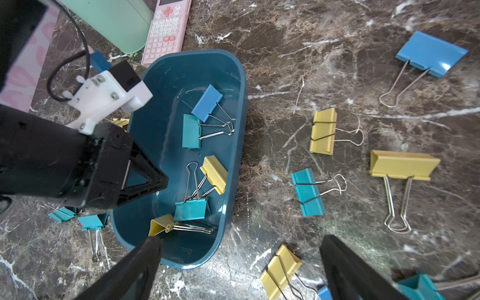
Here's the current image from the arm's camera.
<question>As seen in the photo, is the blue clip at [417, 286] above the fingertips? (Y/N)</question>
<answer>N</answer>
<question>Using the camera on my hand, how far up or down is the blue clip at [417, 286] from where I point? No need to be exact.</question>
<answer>9 centimetres down</answer>
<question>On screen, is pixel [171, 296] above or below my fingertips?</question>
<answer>below</answer>
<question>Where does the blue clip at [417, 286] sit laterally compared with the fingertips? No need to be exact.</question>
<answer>17 centimetres to the right</answer>
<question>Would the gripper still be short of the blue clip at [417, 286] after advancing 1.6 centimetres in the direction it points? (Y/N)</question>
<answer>Y</answer>
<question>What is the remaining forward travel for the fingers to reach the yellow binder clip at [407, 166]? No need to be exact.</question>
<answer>approx. 9 centimetres</answer>
